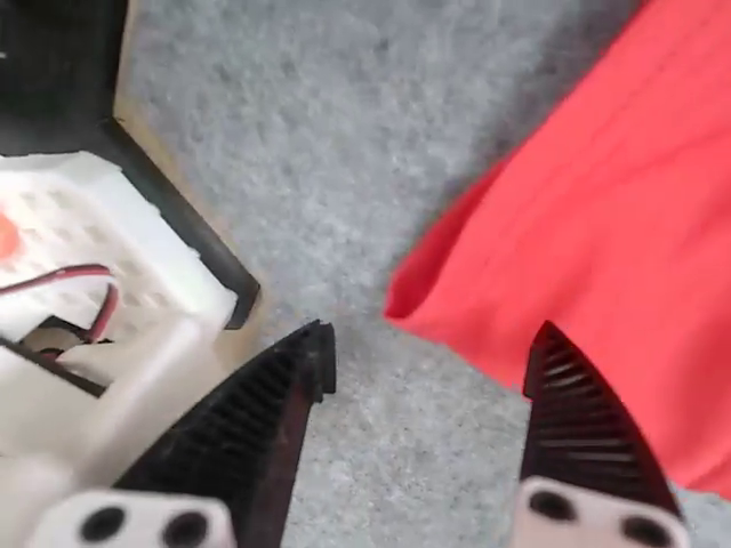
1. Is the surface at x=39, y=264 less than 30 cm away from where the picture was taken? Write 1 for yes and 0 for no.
1
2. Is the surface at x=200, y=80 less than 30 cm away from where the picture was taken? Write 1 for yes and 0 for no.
1
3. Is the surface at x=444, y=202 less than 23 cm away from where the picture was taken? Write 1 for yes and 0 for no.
1
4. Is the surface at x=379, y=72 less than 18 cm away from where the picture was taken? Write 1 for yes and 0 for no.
1
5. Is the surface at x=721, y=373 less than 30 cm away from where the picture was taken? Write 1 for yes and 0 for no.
1
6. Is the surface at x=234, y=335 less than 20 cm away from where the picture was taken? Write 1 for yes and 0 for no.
1
